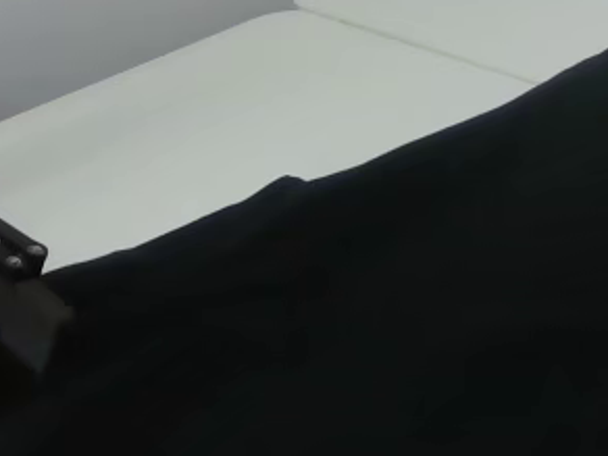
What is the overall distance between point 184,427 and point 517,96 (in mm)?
273

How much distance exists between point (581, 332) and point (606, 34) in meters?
0.27

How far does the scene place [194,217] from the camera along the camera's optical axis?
58.9 centimetres

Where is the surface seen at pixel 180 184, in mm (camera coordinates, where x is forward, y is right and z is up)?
(625, -62, 22)

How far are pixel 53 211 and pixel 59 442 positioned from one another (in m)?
0.21

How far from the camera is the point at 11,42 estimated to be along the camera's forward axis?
79.6 cm

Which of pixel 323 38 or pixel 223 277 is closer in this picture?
pixel 223 277

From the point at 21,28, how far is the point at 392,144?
0.996 ft

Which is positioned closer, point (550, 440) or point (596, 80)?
point (550, 440)

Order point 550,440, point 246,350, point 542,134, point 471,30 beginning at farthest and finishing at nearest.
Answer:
point 471,30 > point 542,134 > point 246,350 > point 550,440

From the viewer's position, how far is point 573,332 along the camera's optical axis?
445mm

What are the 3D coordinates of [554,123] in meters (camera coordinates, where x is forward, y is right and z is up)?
(0.586, 0.116, 0.048)

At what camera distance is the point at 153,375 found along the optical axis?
1.545 feet

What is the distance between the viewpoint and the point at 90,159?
681mm

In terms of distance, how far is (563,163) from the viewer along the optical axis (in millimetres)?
552

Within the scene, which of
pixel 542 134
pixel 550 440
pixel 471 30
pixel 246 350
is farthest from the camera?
pixel 471 30

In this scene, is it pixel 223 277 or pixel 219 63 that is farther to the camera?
pixel 219 63

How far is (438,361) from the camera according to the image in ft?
1.47

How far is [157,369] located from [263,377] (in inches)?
1.71

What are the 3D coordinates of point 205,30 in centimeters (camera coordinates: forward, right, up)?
(86.9, -6.9, 13.7)

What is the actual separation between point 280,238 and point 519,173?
109 mm

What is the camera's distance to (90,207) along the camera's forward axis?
627 mm

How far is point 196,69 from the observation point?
0.77 m
